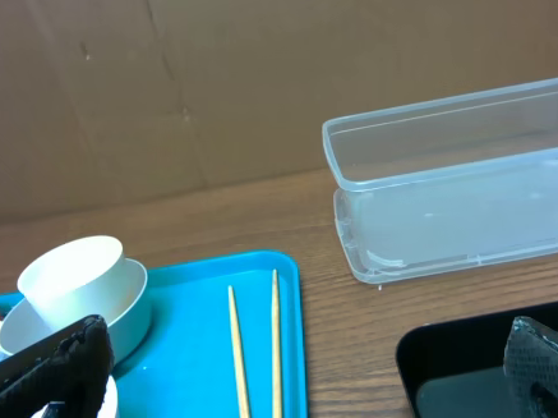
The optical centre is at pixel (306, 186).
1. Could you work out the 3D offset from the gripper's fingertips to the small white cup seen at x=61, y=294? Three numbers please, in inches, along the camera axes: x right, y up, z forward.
(-7.1, -1.8, 8.1)
